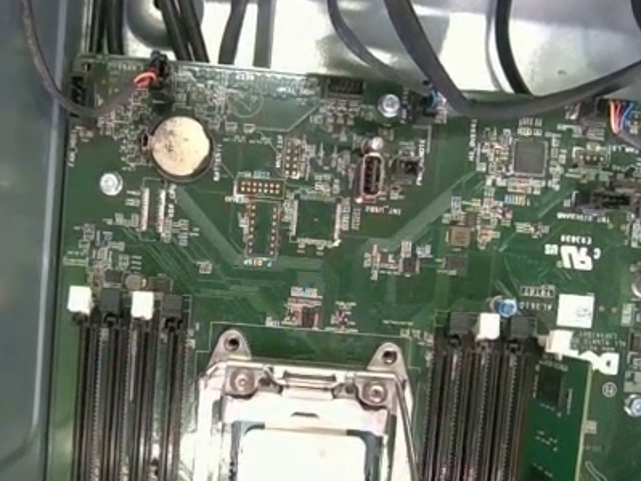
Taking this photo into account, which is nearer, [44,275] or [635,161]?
[44,275]

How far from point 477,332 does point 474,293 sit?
0.82 inches

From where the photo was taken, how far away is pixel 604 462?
0.231m

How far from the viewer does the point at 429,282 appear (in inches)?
9.00

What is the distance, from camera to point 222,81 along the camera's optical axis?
0.744ft

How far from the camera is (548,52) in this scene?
249 mm

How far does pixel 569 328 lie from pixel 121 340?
160 millimetres

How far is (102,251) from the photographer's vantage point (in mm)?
220

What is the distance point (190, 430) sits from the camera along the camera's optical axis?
21.8cm

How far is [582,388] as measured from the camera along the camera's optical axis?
7.77 inches

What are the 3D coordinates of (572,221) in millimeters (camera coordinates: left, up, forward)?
(-90, 7, 234)

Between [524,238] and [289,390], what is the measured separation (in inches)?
3.91

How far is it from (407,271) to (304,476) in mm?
80

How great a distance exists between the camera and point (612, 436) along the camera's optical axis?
23.1 cm

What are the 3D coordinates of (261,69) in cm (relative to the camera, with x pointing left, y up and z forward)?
(2.1, 5.9, 22.7)

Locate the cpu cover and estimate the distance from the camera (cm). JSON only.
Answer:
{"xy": [306, 383], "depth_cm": 21.7}
